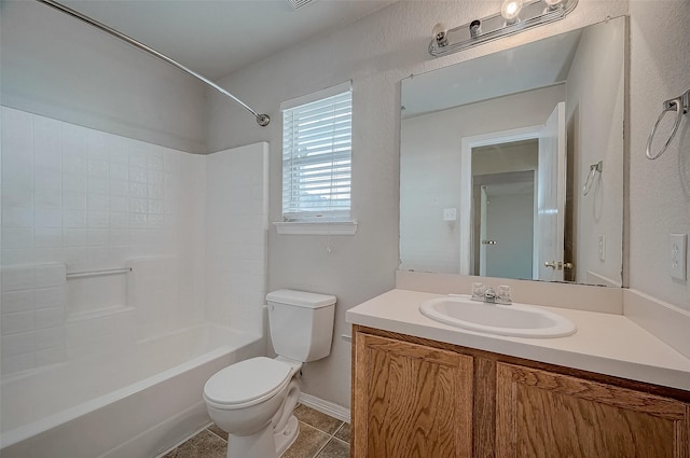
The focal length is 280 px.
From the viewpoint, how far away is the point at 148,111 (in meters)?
2.18

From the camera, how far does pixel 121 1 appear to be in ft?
5.30

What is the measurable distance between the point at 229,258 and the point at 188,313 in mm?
589

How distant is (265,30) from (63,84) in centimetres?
131

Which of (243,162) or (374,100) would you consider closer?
(374,100)

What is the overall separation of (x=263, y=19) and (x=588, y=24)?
1.70m

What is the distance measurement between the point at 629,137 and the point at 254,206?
2084 millimetres

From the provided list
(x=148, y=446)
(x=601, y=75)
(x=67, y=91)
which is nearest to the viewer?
(x=601, y=75)

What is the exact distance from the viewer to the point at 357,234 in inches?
67.1

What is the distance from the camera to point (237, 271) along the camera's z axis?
7.35ft

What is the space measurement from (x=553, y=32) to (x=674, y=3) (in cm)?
47

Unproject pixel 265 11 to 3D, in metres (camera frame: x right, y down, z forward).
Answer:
(-0.48, -1.31, 1.67)

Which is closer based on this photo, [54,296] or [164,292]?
[54,296]

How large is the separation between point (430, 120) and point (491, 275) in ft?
2.87

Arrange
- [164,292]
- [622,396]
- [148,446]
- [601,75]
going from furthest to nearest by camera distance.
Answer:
1. [164,292]
2. [148,446]
3. [601,75]
4. [622,396]

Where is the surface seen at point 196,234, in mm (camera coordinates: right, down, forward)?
(-1309, 48, 2457)

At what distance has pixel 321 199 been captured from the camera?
73.6 inches

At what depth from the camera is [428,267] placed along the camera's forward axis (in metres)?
1.49

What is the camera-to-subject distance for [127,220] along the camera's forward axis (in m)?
2.03

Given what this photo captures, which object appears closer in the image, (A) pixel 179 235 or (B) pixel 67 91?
(B) pixel 67 91

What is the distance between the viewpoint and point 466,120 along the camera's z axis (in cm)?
145

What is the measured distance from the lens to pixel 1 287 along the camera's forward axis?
1.47m

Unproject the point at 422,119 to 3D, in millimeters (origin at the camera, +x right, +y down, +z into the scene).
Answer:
(427, -609, 1540)
